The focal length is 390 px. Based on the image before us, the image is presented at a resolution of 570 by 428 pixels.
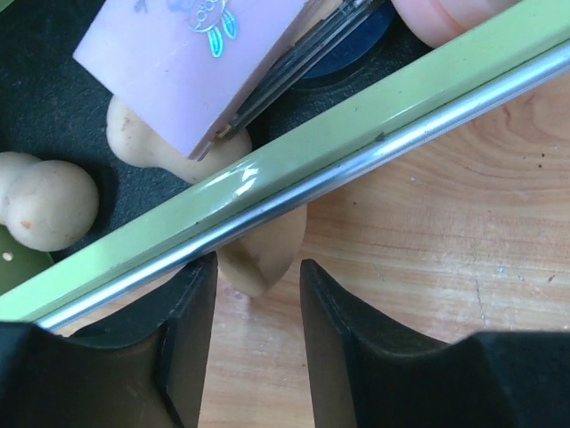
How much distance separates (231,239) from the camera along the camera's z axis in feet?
0.379

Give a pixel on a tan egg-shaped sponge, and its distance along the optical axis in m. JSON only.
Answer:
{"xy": [36, 201], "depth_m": 0.141}

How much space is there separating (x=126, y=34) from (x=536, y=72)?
0.112 metres

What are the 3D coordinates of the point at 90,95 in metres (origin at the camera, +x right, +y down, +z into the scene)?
(-0.090, -0.055, 0.172)

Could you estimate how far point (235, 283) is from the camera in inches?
6.02

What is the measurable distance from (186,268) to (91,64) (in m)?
0.071

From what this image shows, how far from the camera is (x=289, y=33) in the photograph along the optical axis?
4.29 inches

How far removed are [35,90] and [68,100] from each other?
19mm

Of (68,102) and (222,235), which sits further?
(68,102)

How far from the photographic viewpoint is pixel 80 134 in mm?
174

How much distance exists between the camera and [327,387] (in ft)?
0.287

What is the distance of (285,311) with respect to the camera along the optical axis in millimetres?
174

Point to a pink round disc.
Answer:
(445,13)

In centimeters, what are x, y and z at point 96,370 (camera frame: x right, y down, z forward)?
(-2.2, 1.9, 4.4)

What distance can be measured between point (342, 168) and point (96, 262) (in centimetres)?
7.9

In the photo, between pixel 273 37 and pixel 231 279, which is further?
pixel 231 279

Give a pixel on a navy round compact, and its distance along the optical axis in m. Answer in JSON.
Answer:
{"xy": [347, 53], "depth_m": 0.128}

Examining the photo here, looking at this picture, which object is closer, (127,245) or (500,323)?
(127,245)

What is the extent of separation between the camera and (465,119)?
0.332 feet

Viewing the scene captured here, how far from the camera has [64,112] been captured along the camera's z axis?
0.175 metres
